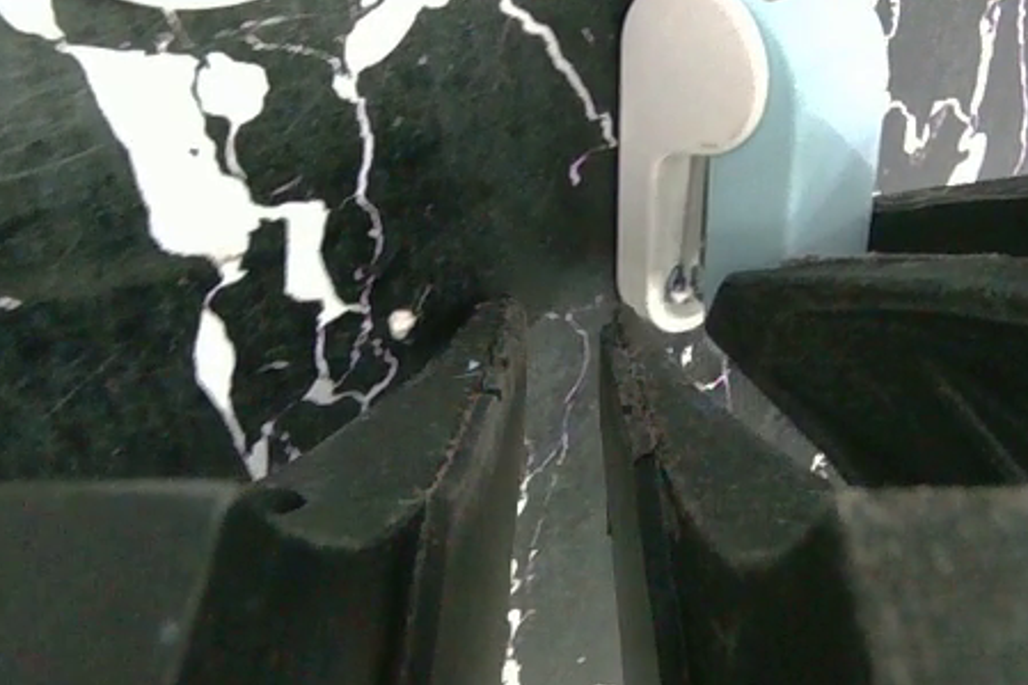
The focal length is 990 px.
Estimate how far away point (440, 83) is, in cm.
12.7
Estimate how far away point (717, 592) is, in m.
0.047
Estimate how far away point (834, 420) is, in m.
0.135
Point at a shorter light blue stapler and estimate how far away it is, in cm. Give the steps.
Position in the image: (756, 44)
Edges: (621, 137), (880, 137)
Size in pixels = 880 - 621 = 259 px
True size ≈ 3.7 cm
Distance from the camera = focal length · true size / size in pixels = 990 · 3.7 / 259 = 14.1 cm
